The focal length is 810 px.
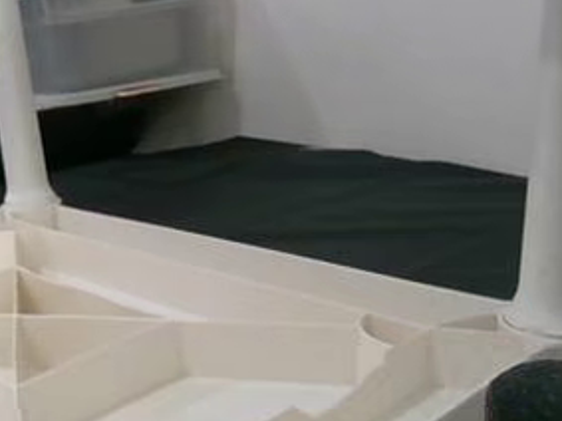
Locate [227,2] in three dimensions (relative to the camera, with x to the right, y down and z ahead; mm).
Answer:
(-77, -280, 1148)

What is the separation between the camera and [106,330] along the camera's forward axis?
17.23 inches

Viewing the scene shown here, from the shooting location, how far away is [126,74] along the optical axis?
1064mm

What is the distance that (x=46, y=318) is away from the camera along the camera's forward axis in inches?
17.72

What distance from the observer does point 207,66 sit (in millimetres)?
1166

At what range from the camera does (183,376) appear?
427 millimetres

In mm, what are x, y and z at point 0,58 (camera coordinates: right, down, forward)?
(-242, -131, 696)

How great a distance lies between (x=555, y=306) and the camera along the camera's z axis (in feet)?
1.346

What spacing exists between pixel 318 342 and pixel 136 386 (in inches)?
3.83

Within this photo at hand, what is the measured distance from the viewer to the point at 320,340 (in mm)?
418

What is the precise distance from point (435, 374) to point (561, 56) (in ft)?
0.522

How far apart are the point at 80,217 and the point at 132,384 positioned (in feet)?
1.006

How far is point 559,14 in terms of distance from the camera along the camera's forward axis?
39.9cm

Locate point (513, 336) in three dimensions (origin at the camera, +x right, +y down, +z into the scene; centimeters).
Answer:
(11.3, 6.3, 40.8)

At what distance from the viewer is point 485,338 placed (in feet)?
1.333

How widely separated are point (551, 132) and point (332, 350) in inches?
5.83
